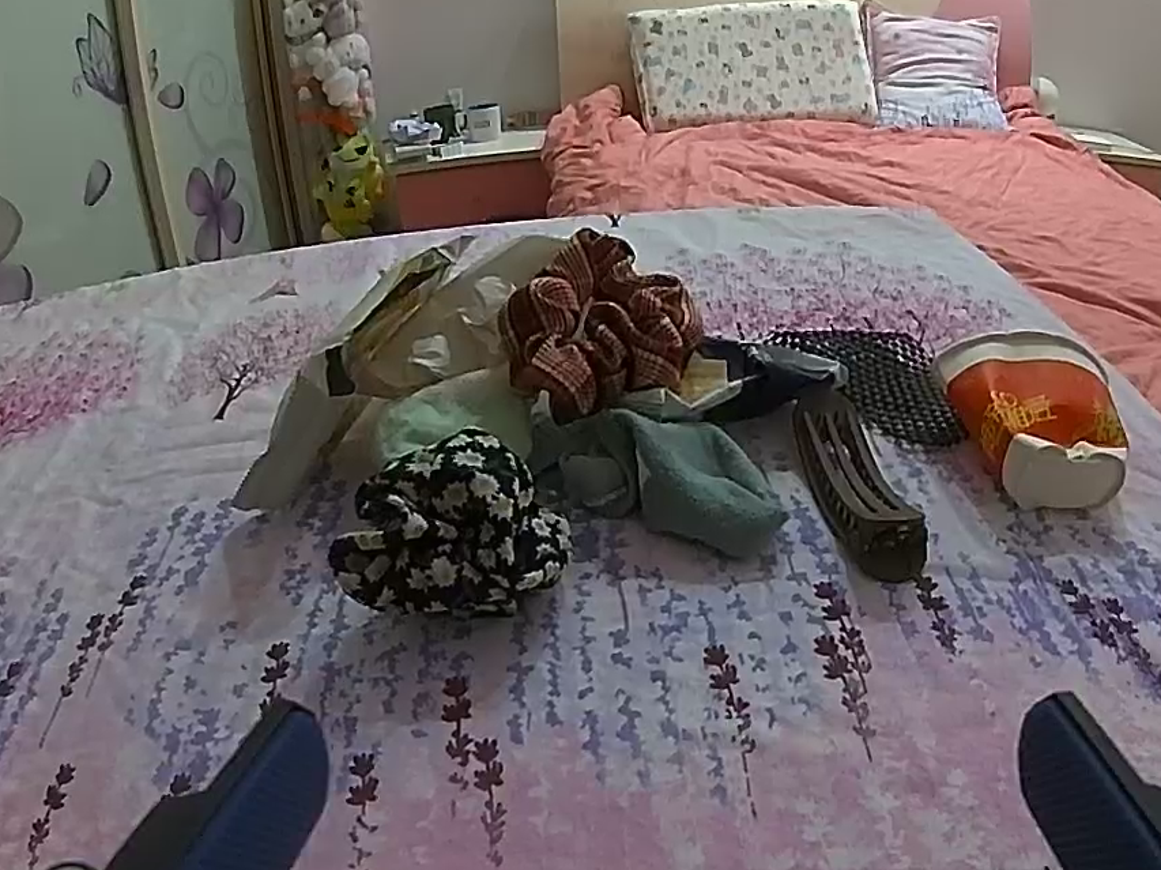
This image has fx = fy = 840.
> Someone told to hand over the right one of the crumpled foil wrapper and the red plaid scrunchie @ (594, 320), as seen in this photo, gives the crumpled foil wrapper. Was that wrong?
yes
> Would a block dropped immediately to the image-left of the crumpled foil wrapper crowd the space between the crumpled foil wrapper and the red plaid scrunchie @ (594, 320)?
no
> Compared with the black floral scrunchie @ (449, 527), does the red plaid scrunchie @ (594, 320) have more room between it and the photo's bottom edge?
yes
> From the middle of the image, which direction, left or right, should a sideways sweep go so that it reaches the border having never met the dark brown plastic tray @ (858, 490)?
left
